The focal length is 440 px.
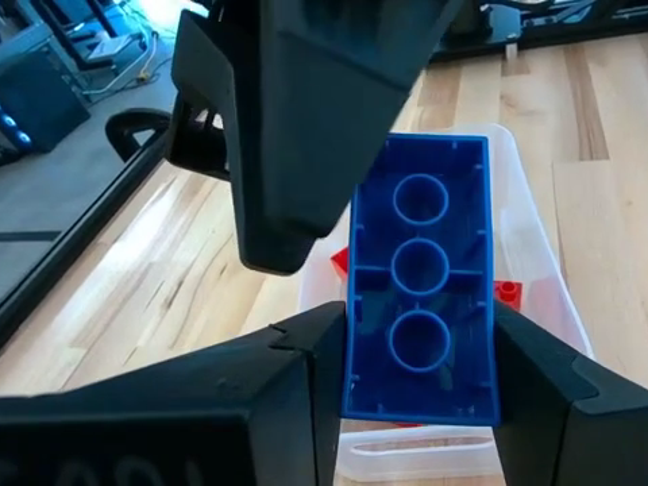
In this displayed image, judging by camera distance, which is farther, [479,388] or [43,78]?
[43,78]

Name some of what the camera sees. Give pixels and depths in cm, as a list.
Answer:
- blue block (420, 270): 10.2 cm

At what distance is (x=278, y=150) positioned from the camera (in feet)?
0.252

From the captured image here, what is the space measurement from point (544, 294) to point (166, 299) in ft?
0.969

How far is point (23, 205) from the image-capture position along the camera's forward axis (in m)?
2.616

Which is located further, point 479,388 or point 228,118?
point 228,118

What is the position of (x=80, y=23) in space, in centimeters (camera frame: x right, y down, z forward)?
(-205.5, -186.5, 392.8)

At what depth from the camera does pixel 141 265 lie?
1.401 ft

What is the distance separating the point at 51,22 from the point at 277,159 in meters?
4.332

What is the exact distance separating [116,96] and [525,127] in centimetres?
365.0

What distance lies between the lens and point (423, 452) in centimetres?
21.3

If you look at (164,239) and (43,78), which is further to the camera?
(43,78)

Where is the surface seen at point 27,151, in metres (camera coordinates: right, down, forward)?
(-1.962, -0.607, 3.108)

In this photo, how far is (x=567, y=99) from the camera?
0.399m

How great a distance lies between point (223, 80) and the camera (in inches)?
4.53

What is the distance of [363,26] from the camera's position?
0.281ft

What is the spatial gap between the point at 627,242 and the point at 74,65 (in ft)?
14.048

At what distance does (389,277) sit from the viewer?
0.100m
